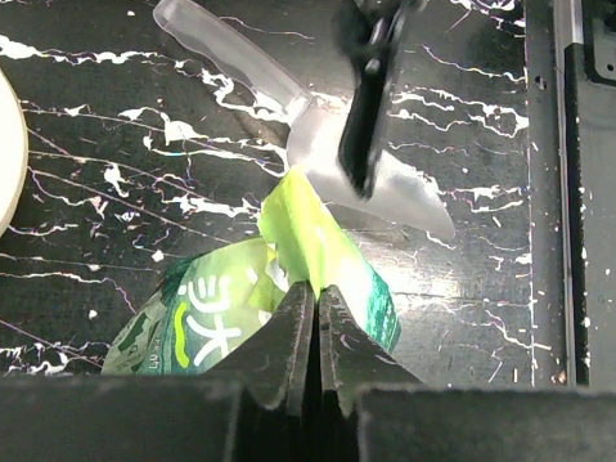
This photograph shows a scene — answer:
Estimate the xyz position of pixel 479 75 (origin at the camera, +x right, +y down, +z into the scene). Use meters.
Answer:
(0.130, -0.118, 0.376)

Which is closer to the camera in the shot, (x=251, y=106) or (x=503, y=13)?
(x=251, y=106)

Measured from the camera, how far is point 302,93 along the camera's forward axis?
342 millimetres

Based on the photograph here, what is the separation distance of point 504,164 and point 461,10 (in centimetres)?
12.5

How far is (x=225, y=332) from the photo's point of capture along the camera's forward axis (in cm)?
17.7

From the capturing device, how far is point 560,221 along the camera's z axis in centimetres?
38.5

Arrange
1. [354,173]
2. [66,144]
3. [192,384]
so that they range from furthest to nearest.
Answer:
[66,144], [354,173], [192,384]

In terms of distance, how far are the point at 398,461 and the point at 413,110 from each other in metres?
0.35

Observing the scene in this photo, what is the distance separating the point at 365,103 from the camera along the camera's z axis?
16.2 centimetres

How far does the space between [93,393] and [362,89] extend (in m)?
0.14

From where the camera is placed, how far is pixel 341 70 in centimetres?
35.2

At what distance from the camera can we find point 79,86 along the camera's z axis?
0.31 metres

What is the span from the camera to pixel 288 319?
0.11 m

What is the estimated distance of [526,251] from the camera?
1.176ft

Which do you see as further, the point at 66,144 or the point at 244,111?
the point at 244,111

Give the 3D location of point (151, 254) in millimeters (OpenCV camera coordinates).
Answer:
(-94, 14, 303)

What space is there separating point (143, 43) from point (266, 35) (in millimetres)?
81

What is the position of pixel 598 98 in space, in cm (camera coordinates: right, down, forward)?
(23.4, -10.7, 39.5)

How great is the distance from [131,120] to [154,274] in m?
0.10

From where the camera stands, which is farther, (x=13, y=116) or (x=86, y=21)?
(x=86, y=21)

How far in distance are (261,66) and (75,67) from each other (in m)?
0.12

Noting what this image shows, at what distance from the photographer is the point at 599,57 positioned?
15.45 inches

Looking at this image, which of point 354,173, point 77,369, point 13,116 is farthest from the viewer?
point 77,369
